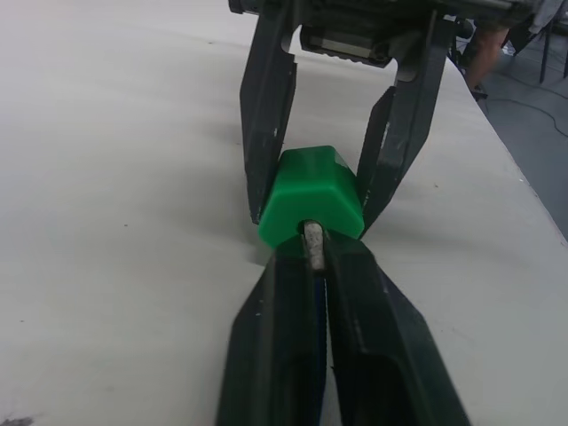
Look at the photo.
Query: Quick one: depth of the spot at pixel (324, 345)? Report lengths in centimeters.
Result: 7.0 cm, roughly.
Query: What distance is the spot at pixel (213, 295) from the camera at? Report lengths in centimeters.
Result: The spot at pixel (213, 295) sits about 9.8 cm away.
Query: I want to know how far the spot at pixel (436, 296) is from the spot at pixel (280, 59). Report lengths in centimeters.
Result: They're about 8.6 cm apart.
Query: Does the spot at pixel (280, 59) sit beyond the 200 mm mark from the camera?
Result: No.
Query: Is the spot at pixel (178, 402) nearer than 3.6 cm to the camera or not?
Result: No.
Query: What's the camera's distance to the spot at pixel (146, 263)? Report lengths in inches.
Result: 4.1 in, roughly.
